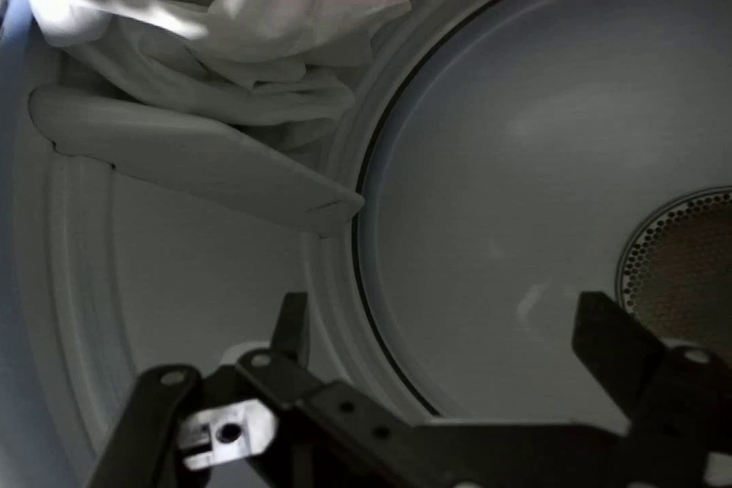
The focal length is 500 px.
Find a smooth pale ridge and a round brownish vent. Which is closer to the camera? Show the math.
Smooth pale ridge: pixel (186, 152), depth ≈ 42.3 cm
Round brownish vent: pixel (707, 271), depth ≈ 51.9 cm
Depths: 42.3 < 51.9
Answer: smooth pale ridge
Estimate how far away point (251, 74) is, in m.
0.417
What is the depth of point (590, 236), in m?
0.571
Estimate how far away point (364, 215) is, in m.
0.695
